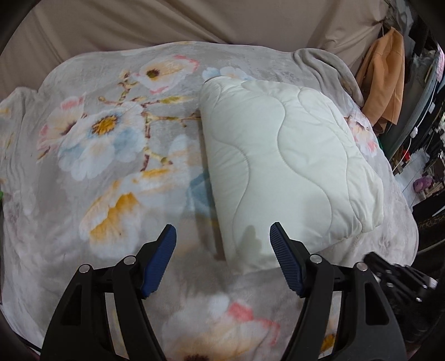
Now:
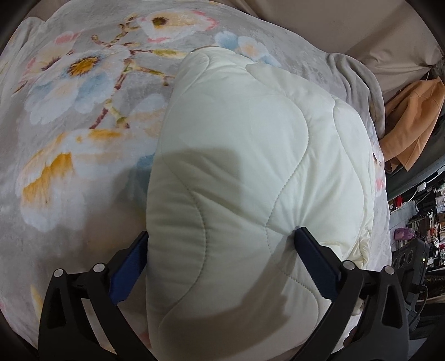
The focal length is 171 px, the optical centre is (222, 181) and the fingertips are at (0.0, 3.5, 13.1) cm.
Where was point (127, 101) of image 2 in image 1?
[161, 145]
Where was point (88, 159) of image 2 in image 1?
[149, 193]
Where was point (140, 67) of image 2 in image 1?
[157, 117]
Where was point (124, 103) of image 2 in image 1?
[160, 147]
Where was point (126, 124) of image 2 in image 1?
[169, 161]
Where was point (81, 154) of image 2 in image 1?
[141, 191]
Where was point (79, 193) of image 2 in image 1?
[150, 218]
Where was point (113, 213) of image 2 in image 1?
[183, 224]
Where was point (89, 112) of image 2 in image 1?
[134, 160]
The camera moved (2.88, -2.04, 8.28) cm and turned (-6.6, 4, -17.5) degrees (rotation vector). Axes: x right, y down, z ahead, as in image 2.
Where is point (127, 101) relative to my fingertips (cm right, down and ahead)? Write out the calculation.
Match in image 1: (161, 145)
Lens distortion: too large to triangulate
Depth ≈ 18.4 cm
Right of the camera ≈ -12.6 cm
Down from the camera ≈ -10.7 cm
Offset = (right, down, depth) − fingertips = (-12.6, -10.7, 18.4) − (0.0, 3.5, 13.1) = (-12.6, -14.2, 5.3) cm
Between the fingers? no
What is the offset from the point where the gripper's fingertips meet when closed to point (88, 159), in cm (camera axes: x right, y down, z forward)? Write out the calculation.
Match in image 1: (149, 193)
Lens distortion: too large to triangulate
Depth ≈ 14.7 cm
Right of the camera ≈ -15.0 cm
Down from the camera ≈ -2.4 cm
Offset = (right, down, depth) − fingertips = (-15.0, -2.4, 14.7) − (0.0, 3.5, 13.1) = (-15.0, -5.9, 1.6) cm
Between the fingers? no
